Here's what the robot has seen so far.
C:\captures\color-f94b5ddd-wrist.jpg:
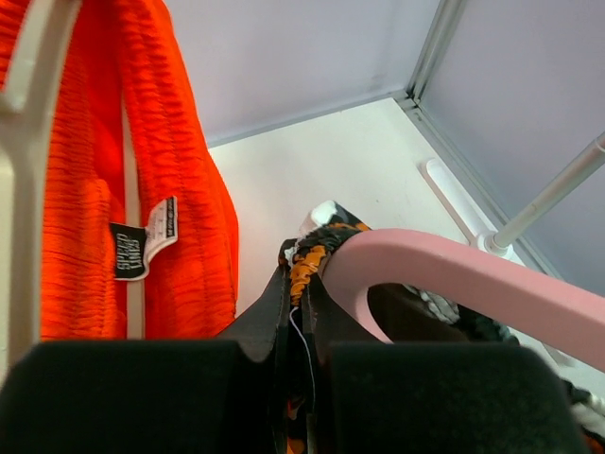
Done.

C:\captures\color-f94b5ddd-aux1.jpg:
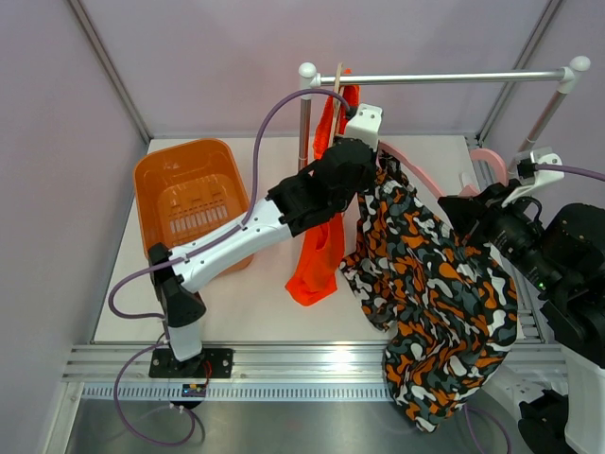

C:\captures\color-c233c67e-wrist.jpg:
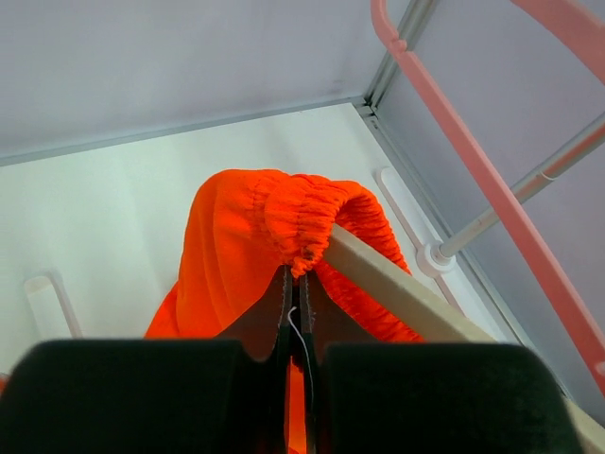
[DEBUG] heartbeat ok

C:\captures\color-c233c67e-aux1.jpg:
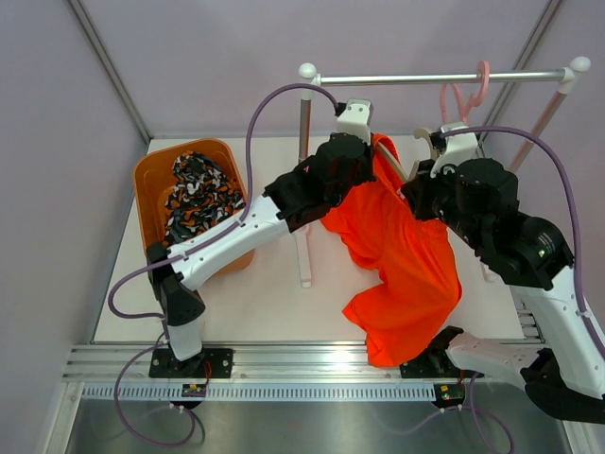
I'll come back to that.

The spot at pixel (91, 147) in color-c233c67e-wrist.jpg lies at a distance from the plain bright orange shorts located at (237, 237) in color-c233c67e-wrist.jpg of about 52.6 cm.
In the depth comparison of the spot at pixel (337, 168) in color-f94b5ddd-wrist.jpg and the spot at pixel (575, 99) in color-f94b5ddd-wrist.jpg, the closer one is the spot at pixel (575, 99) in color-f94b5ddd-wrist.jpg.
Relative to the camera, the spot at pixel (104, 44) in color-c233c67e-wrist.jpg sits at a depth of 46.3 cm.
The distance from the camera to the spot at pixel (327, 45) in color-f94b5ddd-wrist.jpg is 60.6 cm.
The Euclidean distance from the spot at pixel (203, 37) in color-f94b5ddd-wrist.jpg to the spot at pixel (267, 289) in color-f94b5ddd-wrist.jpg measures 49.7 cm.
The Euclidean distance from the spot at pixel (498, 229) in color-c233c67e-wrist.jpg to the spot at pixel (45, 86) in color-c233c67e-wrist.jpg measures 70.8 cm.
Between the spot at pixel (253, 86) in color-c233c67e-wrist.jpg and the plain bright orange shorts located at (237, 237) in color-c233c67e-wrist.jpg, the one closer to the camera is the plain bright orange shorts located at (237, 237) in color-c233c67e-wrist.jpg.
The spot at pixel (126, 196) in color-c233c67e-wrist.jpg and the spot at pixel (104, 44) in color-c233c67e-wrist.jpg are 20.4 cm apart.
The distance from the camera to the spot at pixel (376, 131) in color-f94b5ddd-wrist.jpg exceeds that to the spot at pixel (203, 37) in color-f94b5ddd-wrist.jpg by 19.6 cm.
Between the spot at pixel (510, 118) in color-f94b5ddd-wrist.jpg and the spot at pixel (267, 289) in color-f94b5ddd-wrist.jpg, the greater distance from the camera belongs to the spot at pixel (510, 118) in color-f94b5ddd-wrist.jpg.
